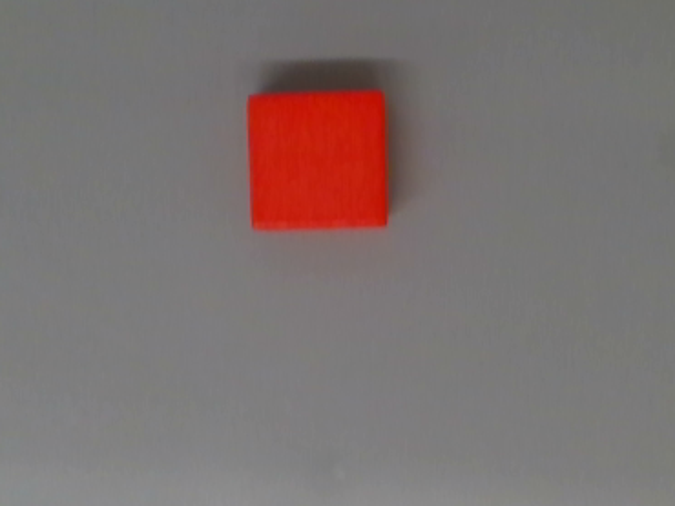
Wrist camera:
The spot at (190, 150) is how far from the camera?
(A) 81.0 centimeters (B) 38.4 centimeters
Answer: B
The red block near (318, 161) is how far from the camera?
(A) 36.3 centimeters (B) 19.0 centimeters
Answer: A
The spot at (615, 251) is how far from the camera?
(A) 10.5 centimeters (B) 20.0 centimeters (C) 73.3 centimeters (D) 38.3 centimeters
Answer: D
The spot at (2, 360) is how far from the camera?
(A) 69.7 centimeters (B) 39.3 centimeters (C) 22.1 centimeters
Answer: B
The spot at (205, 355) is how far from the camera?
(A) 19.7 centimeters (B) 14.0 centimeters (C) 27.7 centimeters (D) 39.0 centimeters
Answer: D
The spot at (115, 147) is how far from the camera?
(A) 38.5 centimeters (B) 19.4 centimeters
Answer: A
